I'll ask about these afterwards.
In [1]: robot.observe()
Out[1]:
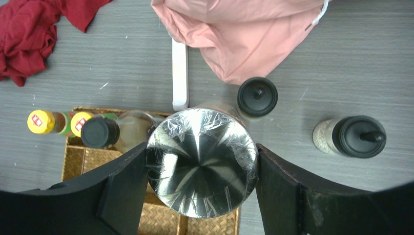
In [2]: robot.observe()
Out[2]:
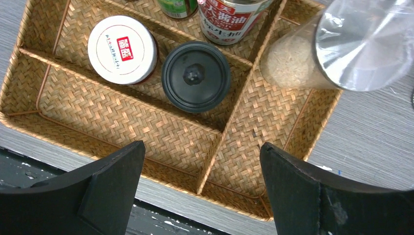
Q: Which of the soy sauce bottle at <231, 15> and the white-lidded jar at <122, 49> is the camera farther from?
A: The white-lidded jar.
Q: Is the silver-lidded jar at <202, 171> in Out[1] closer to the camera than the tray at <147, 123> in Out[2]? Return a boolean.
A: True
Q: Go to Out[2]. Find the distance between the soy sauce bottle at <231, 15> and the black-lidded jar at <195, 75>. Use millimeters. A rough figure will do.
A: 54mm.
